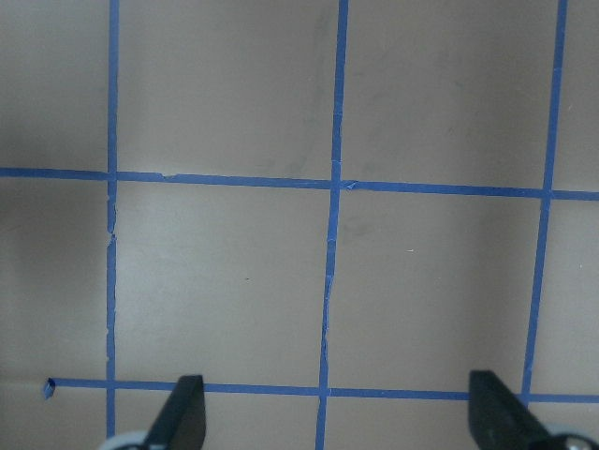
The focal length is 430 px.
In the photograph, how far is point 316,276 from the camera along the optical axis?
0.49 meters

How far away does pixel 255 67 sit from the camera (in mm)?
461

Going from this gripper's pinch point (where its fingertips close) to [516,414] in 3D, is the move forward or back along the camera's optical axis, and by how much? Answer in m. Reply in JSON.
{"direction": "back", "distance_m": 0.045}

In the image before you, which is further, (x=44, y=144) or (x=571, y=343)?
(x=571, y=343)

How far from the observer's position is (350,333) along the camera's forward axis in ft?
1.62

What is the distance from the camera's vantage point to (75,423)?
0.50 m

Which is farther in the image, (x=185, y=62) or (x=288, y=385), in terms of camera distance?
(x=288, y=385)

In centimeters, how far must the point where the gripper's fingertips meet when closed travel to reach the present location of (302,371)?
35.5

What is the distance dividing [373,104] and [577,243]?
0.28 meters

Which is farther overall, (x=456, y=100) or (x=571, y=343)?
(x=571, y=343)

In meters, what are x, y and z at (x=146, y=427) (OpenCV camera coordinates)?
(-0.179, 0.233, 0.503)

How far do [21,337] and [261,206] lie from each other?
12.15 inches

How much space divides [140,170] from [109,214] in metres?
0.06

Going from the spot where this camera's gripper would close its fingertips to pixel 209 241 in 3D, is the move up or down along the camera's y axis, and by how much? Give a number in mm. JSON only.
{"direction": "up", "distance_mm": 41}

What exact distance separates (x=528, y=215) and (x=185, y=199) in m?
0.38

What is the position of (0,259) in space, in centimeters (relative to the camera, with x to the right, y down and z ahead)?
(-33.2, 3.6, 47.8)

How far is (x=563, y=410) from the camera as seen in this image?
508mm

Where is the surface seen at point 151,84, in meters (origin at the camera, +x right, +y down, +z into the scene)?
(-0.159, -0.150, 0.461)

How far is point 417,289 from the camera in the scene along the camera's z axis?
0.49 metres

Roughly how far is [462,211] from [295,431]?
31.7 centimetres

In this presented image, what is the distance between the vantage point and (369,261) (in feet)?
1.59

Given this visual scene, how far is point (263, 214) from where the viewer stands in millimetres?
478

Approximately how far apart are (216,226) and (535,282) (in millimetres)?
365

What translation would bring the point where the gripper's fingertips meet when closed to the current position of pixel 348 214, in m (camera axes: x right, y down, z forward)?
(0.040, -0.071, 0.319)

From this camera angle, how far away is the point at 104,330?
0.49 metres
